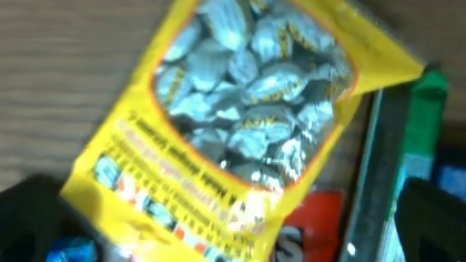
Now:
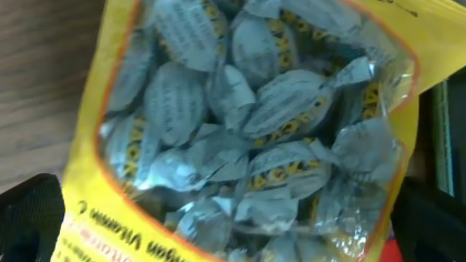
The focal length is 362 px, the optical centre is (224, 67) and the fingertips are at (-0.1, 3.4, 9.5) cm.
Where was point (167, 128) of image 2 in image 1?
[200, 79]
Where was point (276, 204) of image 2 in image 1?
[255, 141]
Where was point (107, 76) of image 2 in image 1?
[168, 37]
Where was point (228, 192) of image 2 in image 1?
[226, 128]
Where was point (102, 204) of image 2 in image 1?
[146, 117]
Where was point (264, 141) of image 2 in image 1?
[258, 101]
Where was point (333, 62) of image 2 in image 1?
[311, 64]
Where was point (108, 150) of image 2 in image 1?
[157, 84]
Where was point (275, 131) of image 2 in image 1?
[266, 96]
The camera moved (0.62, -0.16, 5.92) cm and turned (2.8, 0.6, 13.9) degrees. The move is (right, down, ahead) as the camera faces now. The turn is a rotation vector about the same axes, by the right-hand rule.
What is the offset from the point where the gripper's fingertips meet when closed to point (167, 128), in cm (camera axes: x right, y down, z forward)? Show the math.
In image 1: (200, 79)
Lens distortion: small
Corrected for the turn = (200, 79) rotated by (-2.8, -0.6, -13.9) degrees = (202, 102)
Parallax in x = 202 − 167 = 35 px
Pixels from centre = 202 − 224 = -22 px
Depth = (focal length × move right − pixels from centre × move ahead) ÷ parallax = (362 × 0.62 − (-22) × 5.92) ÷ 35 = (224.44 − (-130.24)) ÷ 35 = 354.68 ÷ 35 = 10.1 cm
Right of the camera = (x − centre x) × depth ÷ focal length = (167 − 224) × 10.1 ÷ 362 = -1.6 cm
Down from the camera = (y − centre y) × depth ÷ focal length = (128 − 67) × 10.1 ÷ 362 = 1.7 cm
From the fingertips = (right, down, depth) − fingertips = (-1.6, 1.7, 10.1) − (-0.1, 3.4, 9.5) = (-1.5, -1.7, 0.6) cm
Between the fingers? maybe
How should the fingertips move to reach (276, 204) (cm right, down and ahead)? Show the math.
In image 1: (255, 141)
Lens distortion: small
Corrected for the turn = (255, 141) rotated by (-2.8, -0.6, -13.9) degrees = (271, 150)
Parallax in y = 150 − 204 = -54 px
Pixels from centre = 150 − 67 = 83 px
Depth = (focal length × move down − pixels from centre × move ahead) ÷ parallax = (362 × (-0.16) − 83 × 5.92) ÷ (-54) = (-57.92 − 491.36) ÷ (-54) = -549.28 ÷ (-54) = 10.2 cm
Right of the camera = (x − centre x) × depth ÷ focal length = (276 − 224) × 10.2 ÷ 362 = 1.5 cm
Down from the camera = (y − centre y) × depth ÷ focal length = (204 − 67) × 10.2 ÷ 362 = 3.9 cm
From the fingertips = (right, down, depth) − fingertips = (1.5, 3.9, 10.2) − (-0.1, 3.4, 9.5) = (1.6, 0.5, 0.7) cm
Between the fingers? yes
